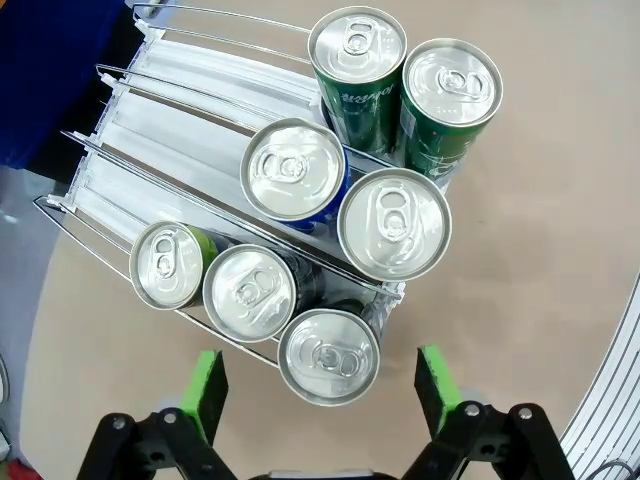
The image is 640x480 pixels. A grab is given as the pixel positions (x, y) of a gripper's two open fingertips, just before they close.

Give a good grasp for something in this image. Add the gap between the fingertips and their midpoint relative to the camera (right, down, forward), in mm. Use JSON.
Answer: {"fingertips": [[268, 359], [332, 273]], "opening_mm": 65, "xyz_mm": [-13, 44, 207]}

